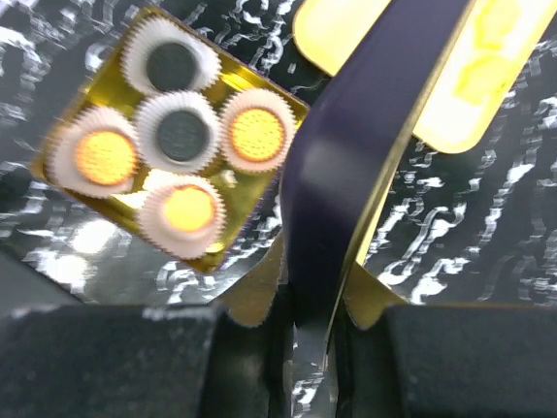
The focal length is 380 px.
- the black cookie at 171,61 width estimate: 5 centimetres
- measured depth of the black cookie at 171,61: 35 centimetres
